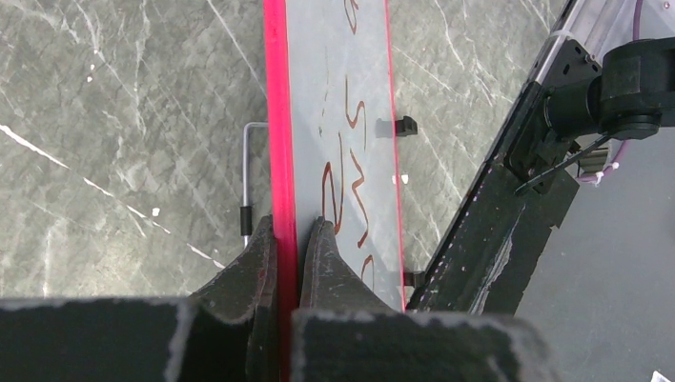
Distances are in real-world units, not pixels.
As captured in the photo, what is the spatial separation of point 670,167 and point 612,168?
0.135 m

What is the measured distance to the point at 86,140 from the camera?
32.0cm

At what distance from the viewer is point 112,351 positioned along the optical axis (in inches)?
1.30

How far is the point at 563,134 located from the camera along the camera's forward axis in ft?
1.609

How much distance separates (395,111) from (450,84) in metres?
0.085

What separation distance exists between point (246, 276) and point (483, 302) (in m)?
0.424

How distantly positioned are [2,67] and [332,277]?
351 mm

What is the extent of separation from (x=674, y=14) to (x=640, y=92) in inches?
14.19

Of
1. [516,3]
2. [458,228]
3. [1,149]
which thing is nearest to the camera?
[1,149]

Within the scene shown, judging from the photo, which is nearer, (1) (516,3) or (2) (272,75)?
(2) (272,75)

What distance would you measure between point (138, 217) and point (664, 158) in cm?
68.2

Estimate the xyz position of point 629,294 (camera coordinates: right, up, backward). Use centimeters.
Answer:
(38.1, -13.5, -55.4)

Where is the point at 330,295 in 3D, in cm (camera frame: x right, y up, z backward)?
(-0.1, -2.0, -8.0)

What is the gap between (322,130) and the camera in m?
0.159

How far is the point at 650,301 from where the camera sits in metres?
0.569

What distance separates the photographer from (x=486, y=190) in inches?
18.49

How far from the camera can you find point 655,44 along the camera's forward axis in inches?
14.87

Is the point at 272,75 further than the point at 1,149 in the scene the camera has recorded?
No

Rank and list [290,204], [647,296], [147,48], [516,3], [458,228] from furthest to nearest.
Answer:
[647,296] > [516,3] > [458,228] > [147,48] > [290,204]

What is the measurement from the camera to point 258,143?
1.229 feet

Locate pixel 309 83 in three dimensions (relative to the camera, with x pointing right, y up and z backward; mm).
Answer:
(-10, 38, -143)

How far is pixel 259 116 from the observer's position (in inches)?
14.80

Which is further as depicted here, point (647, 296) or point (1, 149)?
point (647, 296)
